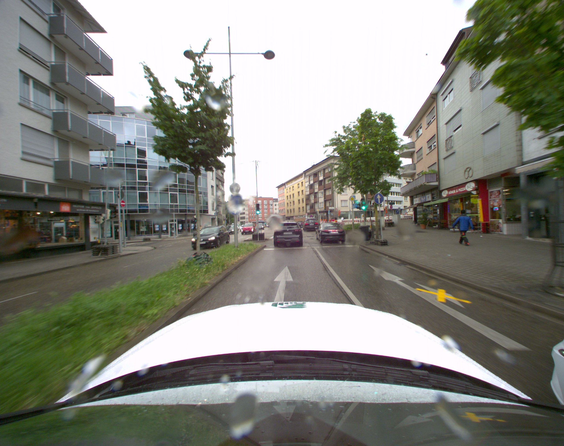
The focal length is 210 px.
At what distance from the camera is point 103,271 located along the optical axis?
7848 mm

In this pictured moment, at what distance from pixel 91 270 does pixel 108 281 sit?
12.1 feet

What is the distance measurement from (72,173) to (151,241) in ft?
48.5

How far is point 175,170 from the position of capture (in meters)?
6.17

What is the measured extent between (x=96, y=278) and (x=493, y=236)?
18.4m

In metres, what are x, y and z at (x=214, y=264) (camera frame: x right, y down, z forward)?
(-2.18, 1.27, 6.45)

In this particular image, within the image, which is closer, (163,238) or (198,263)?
(198,263)

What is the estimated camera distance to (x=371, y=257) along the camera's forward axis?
878 cm

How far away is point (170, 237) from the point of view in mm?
31198

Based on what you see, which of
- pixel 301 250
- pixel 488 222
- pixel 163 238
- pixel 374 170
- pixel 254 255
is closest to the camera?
pixel 254 255

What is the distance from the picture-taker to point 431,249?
9416 mm

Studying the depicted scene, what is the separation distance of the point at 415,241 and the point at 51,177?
21507 millimetres

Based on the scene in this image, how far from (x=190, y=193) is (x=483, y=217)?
3393 cm

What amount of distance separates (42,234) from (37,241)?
292 centimetres

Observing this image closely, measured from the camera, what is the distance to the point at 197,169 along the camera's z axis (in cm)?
648

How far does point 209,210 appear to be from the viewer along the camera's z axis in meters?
39.4

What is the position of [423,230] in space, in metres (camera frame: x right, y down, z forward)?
(11.76, 0.75, 18.04)

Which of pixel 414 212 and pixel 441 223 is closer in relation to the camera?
pixel 441 223

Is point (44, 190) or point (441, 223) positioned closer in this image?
point (44, 190)

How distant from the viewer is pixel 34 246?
1166 cm

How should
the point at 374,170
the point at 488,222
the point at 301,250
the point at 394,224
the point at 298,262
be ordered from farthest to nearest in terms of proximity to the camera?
the point at 394,224
the point at 488,222
the point at 374,170
the point at 301,250
the point at 298,262

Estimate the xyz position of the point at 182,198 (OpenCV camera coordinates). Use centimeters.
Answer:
(-1571, -348, 3202)

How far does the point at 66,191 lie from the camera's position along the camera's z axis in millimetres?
13267
